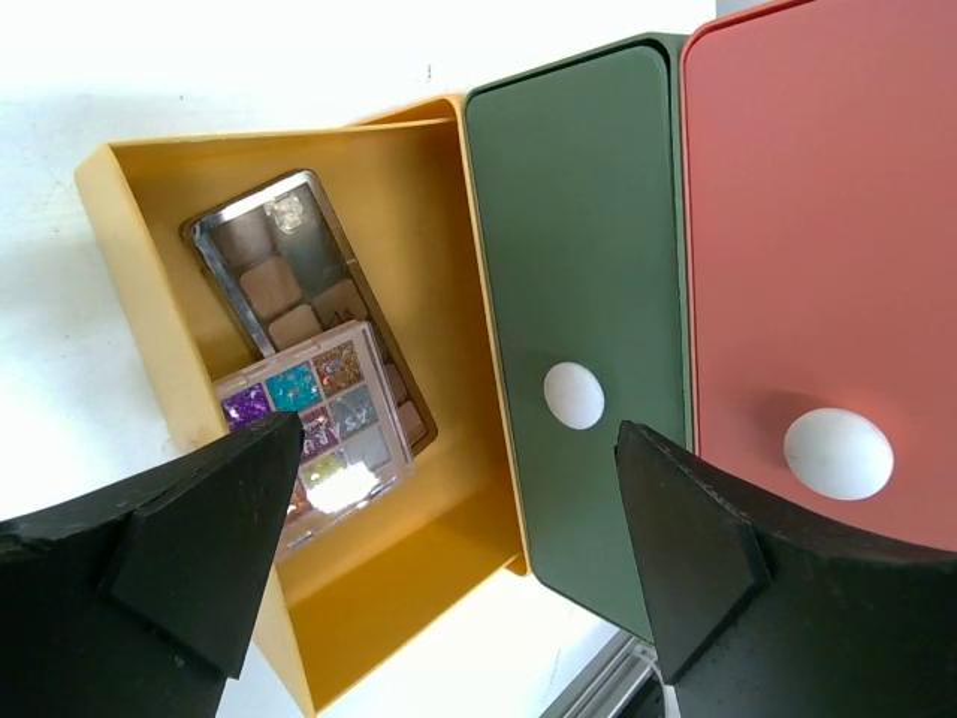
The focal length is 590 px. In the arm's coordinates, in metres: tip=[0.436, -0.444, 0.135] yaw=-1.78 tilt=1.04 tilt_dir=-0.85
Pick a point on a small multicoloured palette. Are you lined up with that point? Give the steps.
Small multicoloured palette: pixel (331, 380)
Going straight down, the gripper lands at: (283, 388)
Error right in the picture ≈ 0.019 m
Error up in the picture ≈ 0.001 m
Picture right, in the arm's axes = (cos(yaw), sin(yaw)) = (cos(-1.78), sin(-1.78)) = (-0.208, -0.978)
Picture up, in the arm's axes = (-sin(yaw), cos(yaw)) = (0.978, -0.208)
Move = error right × picture right + error up × picture up = 0.019 × (-0.208, -0.978) + 0.001 × (0.978, -0.208) = (-0.003, -0.019) m
New position = tip + move = (0.436, -0.444) + (-0.003, -0.019) = (0.433, -0.463) m
Length of the move = √((-0.003)² + (-0.019)²) = 0.019 m
Lined up (within 0.02 m)? 0.019 < 0.02, so yes
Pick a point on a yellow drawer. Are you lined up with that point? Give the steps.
Yellow drawer: pixel (380, 576)
Going straight down, the gripper lands at: (283, 388)
Error right in the picture ≈ 0.041 m
Error up in the picture ≈ -0.086 m
Picture right, in the arm's axes = (cos(yaw), sin(yaw)) = (cos(-1.78), sin(-1.78)) = (-0.208, -0.978)
Picture up, in the arm's axes = (-sin(yaw), cos(yaw)) = (0.978, -0.208)
Move = error right × picture right + error up × picture up = 0.041 × (-0.208, -0.978) + (-0.086) × (0.978, -0.208) = (-0.093, -0.022) m
New position = tip + move = (0.436, -0.444) + (-0.093, -0.022) = (0.343, -0.466) m
Length of the move = √((-0.093)² + (-0.022)²) = 0.096 m
Lined up (within 0.02 m)? 0.096 ≥ 0.02, so no
